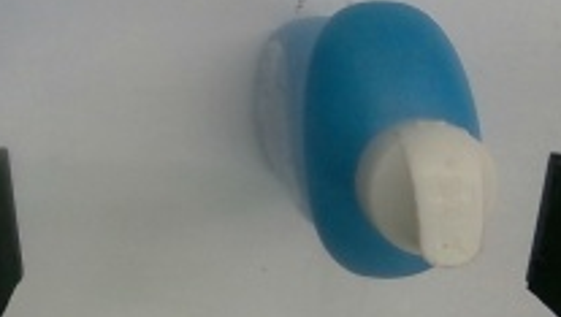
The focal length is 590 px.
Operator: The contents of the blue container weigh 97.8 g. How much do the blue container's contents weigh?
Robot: The contents weigh 97.8 g.
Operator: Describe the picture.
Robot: A blue bottle with a white pump-style top is seen from above on a pale surface, with dark gripper fingers at the left and right edges.
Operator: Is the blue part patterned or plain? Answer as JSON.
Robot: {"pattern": "plain"}
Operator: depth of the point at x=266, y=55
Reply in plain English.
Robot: It's 32.3cm away.
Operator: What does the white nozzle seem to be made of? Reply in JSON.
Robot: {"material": "plastic"}
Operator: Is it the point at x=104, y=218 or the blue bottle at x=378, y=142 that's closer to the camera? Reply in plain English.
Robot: It's the blue bottle at x=378, y=142.
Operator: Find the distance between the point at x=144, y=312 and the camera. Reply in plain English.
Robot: Its depth is about 34.0cm.
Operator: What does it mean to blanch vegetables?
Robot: Boil briefly, then chill in ice water
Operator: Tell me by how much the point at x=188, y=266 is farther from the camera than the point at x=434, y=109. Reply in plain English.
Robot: It's 17.5cm deeper.
